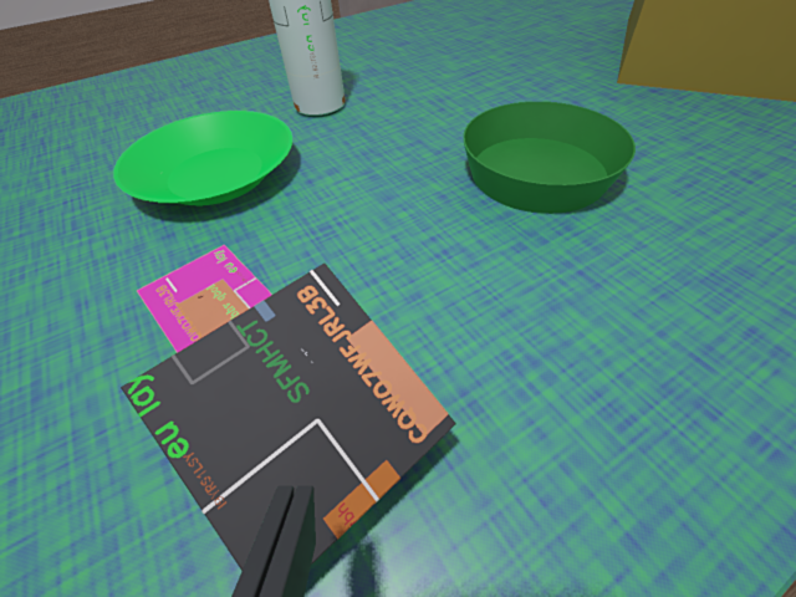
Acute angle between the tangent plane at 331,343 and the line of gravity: 66°
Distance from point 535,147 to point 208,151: 29.2 centimeters
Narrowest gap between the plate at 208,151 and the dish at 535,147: 13.8 centimeters
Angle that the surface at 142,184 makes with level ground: 38°
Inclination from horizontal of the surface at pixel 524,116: 73°
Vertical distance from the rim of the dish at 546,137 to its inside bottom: 2.8 centimeters
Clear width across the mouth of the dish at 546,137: 12.1 centimeters
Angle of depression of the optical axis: 49°
